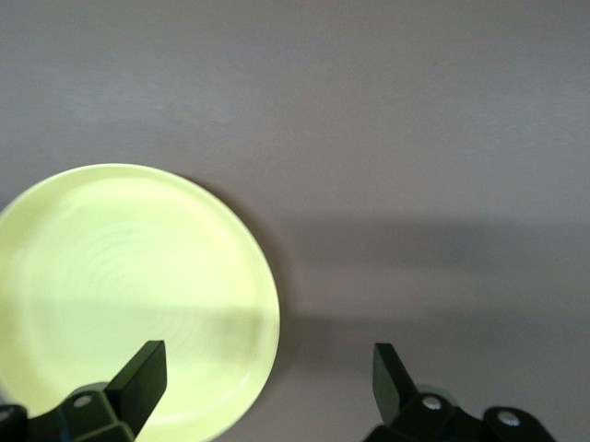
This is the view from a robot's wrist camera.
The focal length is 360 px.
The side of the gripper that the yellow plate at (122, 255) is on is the left.
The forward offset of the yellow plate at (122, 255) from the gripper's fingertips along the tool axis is 6.3 centimetres.
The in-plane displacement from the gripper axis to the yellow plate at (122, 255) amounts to 9.8 centimetres left and 3.2 centimetres up.
